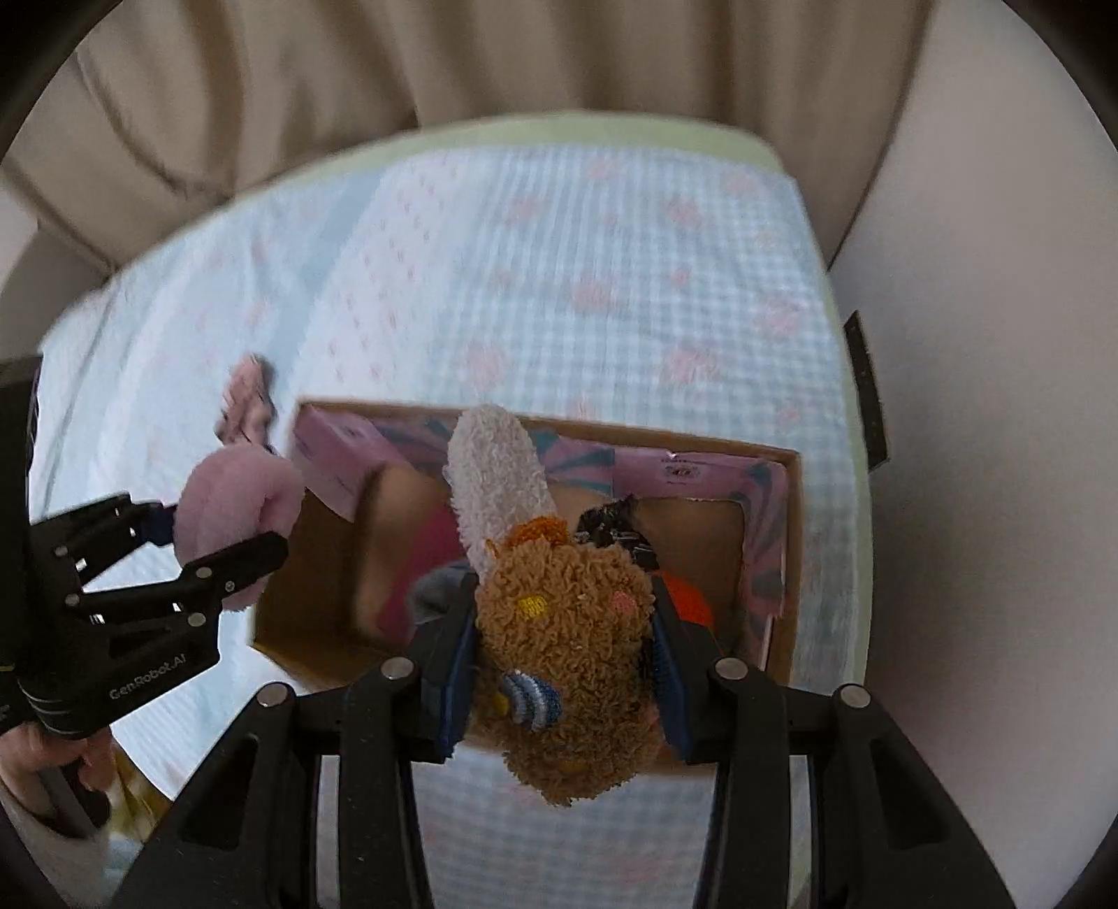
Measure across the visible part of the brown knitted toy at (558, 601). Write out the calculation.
Physical size: about 4.3 cm
Edge pixels: (477, 610), (651, 591)
Size in pixels = sqrt((651 - 477)^2 + (610 - 591)^2) = 175 px
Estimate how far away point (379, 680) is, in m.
0.071
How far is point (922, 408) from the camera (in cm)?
38.4
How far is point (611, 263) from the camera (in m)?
0.365
